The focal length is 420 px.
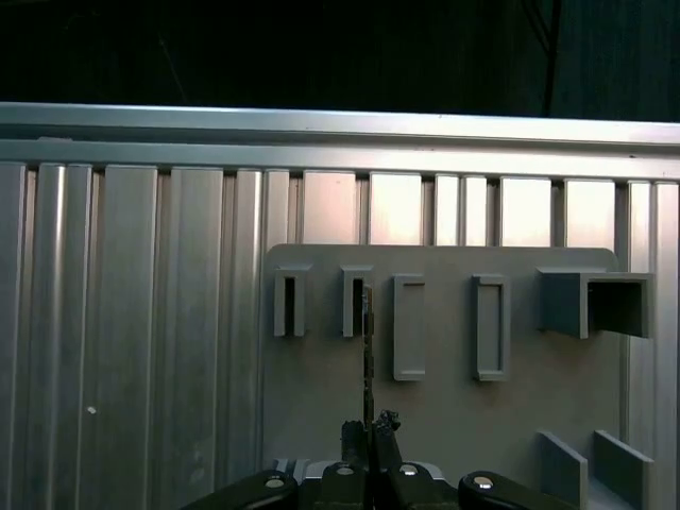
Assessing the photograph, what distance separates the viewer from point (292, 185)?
255 millimetres

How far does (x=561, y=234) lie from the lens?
25.6 centimetres

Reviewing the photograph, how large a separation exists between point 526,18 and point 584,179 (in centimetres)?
105.7

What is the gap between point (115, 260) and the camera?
249mm

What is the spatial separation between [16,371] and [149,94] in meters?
0.987

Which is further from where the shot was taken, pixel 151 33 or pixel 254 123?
pixel 151 33

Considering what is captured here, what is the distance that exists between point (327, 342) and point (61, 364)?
0.521 feet

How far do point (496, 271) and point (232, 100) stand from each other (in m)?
0.973

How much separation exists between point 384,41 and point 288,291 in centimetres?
102.2

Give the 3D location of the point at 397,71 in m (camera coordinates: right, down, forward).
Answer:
(0.151, -0.479, 1.064)

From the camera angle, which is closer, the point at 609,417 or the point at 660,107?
the point at 609,417

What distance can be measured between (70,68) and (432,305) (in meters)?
1.216

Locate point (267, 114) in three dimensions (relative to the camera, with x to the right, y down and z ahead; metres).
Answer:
(-0.043, -0.088, 0.253)

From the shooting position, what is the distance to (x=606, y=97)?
1.086m

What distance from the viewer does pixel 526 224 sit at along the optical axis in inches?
10.01

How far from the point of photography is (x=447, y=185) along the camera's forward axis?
255mm

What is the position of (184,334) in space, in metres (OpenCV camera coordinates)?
(-0.091, 0.044, 0.249)

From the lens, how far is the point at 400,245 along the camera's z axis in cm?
24.6

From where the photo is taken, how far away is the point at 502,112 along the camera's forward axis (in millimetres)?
1069

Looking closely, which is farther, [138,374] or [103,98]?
[103,98]

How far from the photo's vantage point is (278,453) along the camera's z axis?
244 mm
